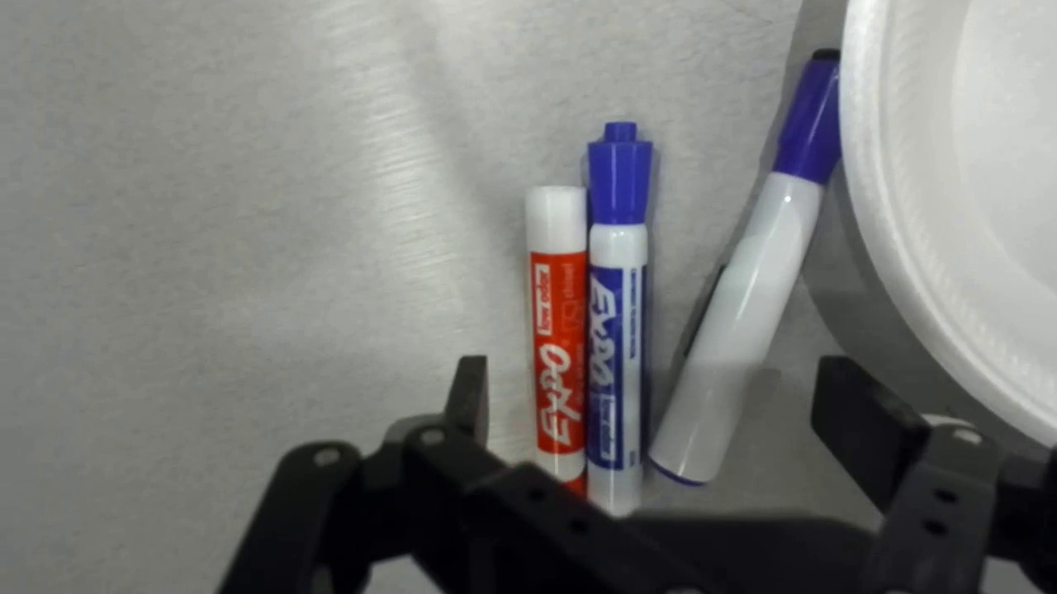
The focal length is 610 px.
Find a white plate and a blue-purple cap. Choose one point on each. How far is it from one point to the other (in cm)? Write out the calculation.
White plate: pixel (901, 207), depth ≈ 15.1 cm
Blue-purple cap: pixel (811, 127), depth ≈ 15.9 cm
Gap in the image plane ≈ 2.9 cm
Depth gap = 15.9 - 15.1 = 0.8 cm
Total distance = sqrt(gap in the image plane^2 + depth gap^2) = sqrt(2.9^2 + 0.8^2) = 3.0 cm
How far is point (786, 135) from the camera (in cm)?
16.4
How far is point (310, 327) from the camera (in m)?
0.21
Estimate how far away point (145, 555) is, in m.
0.24
